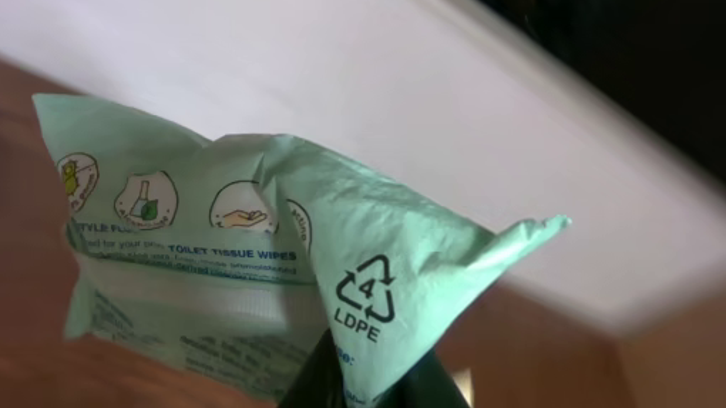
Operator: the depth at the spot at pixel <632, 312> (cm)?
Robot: ~104 cm.
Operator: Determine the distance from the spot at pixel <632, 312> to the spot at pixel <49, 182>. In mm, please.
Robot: ~1125 mm.
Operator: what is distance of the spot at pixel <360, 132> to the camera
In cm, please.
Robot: ~64 cm.
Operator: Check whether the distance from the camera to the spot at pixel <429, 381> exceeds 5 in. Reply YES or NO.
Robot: NO.
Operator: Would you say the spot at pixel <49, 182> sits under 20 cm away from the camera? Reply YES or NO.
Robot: NO.
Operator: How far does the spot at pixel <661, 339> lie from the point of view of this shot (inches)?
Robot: ~41 in.
